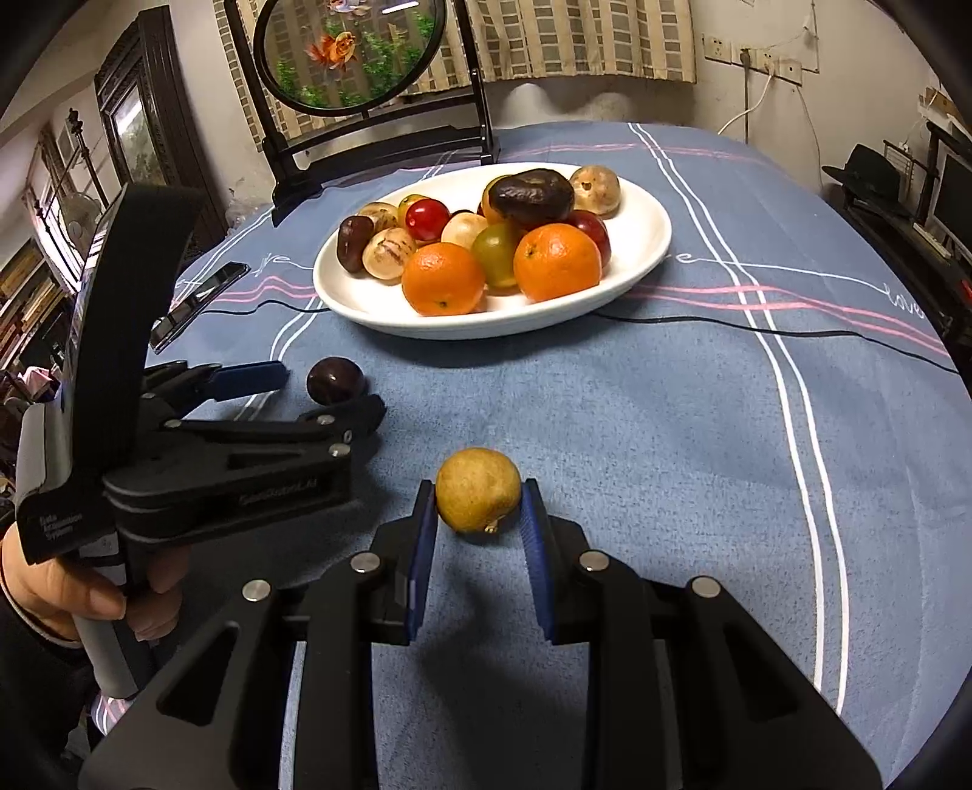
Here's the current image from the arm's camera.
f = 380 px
In a depth map where nearer surfaces are rendered brighter, which of the red tomato at [426, 217] or the small yellow fruit at [477, 484] would appear darker?
the red tomato
If a grasp were aimed at the exact centre of this view, on which side of the gripper would the dark purple fruit at [335, 380] be, right or left?
left
